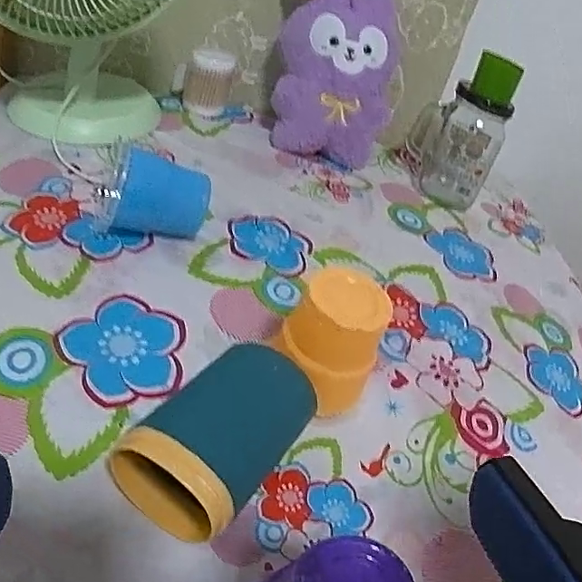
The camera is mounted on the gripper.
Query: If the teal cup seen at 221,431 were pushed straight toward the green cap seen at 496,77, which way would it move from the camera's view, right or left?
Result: right
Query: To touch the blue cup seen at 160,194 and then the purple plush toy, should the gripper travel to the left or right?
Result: right
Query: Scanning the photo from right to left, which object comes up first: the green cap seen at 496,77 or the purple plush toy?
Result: the green cap
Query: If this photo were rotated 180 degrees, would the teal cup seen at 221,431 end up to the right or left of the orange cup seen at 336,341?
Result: right
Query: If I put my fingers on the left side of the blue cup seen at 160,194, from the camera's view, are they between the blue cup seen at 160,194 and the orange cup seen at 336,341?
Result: no
